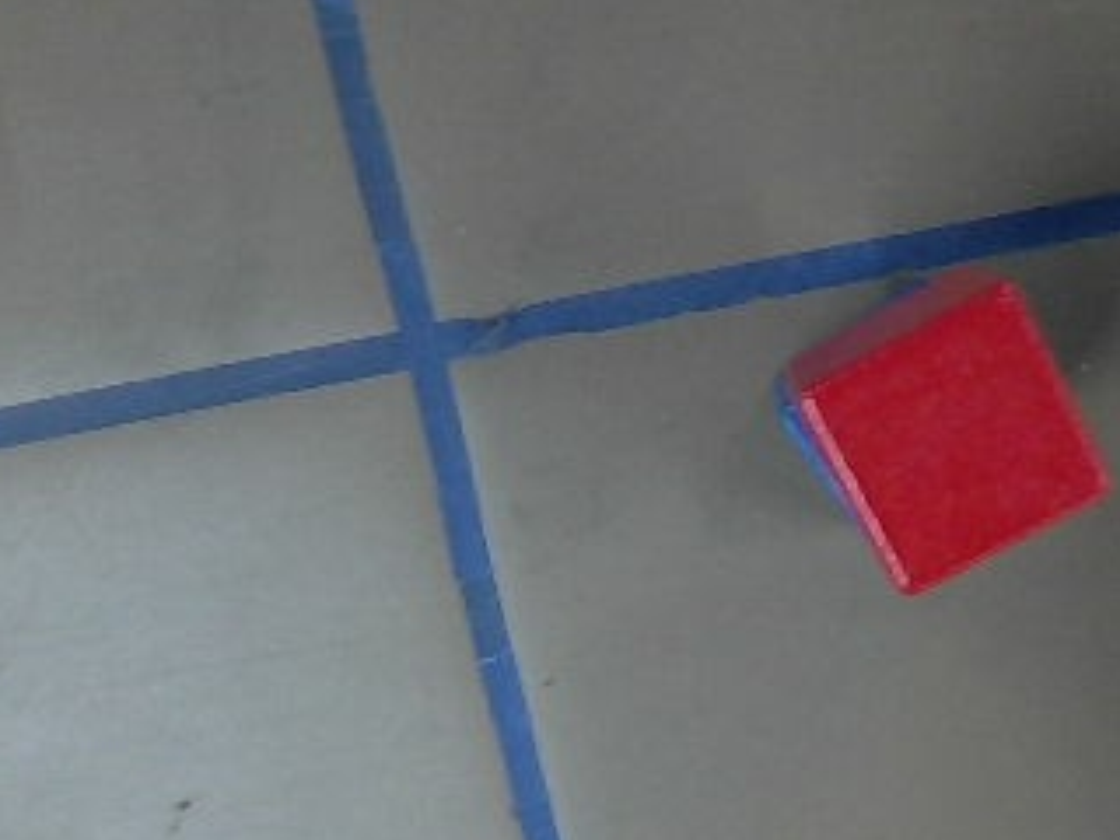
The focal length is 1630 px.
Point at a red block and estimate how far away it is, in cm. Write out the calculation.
Pixel: (936, 411)
Opposite edges: (833, 484), (1054, 371)
Apparent size = √((1054 − 833)² + (484 − 371)²) = 248 px
Physical size ≈ 5.4 cm
Distance = focal length × physical size / apparent size = 1630 × 5.4 / 248 = 35.5 cm
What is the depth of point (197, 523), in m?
0.43
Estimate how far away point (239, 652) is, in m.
0.44
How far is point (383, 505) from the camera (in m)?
0.43
